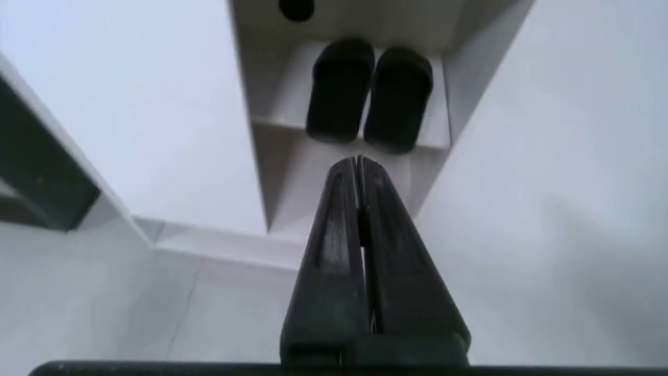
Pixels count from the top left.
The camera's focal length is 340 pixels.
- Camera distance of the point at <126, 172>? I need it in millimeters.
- 554 millimeters.
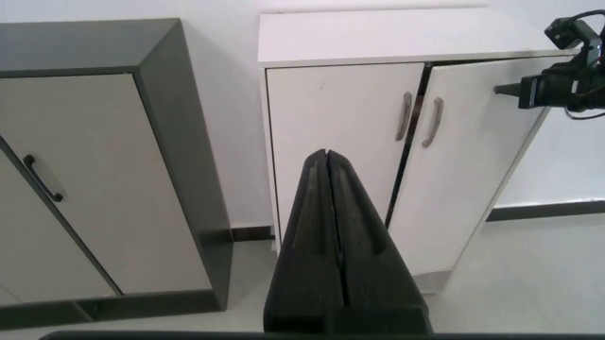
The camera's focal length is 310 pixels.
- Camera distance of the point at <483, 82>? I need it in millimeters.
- 571 millimeters.
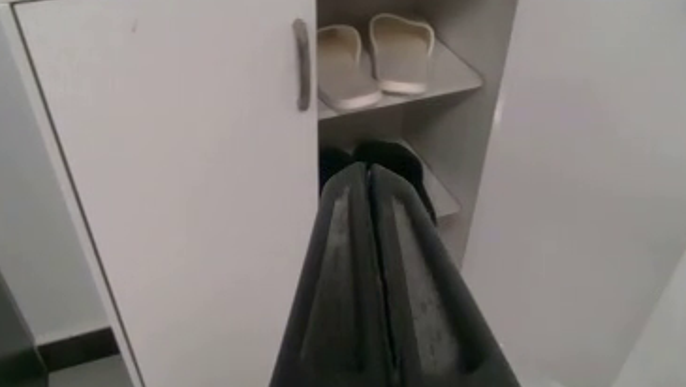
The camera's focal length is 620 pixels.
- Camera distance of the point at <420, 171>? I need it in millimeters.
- 986 millimeters.
